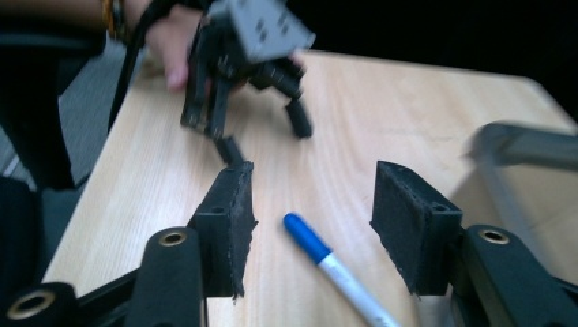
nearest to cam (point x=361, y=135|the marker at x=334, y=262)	the marker at x=334, y=262
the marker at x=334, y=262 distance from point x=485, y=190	117 millimeters
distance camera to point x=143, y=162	267 millimeters
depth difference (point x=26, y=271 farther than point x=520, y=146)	55 millimeters
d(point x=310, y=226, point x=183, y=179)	119 millimeters
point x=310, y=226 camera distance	254 millimeters
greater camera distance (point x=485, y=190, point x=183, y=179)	point x=183, y=179
